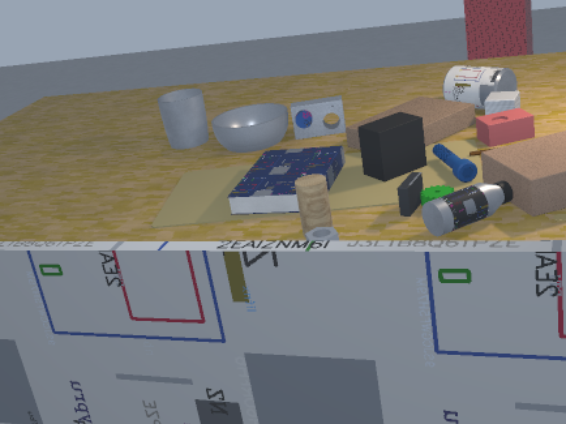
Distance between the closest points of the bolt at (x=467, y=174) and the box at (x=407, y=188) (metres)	0.07
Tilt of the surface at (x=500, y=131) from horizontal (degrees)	89
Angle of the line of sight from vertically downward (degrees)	67
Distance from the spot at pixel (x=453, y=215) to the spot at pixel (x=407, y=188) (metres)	0.09
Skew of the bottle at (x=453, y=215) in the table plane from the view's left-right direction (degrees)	28
